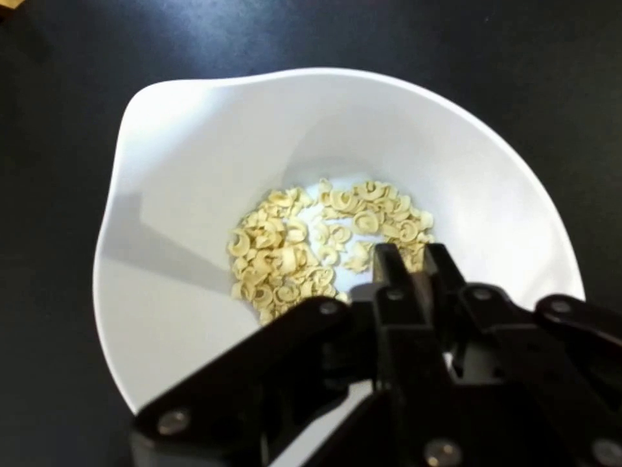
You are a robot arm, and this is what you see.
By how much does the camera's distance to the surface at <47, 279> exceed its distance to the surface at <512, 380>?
38 cm
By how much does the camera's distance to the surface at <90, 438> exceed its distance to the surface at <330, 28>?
9 cm
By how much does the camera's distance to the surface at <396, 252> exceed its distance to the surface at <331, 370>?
4 cm
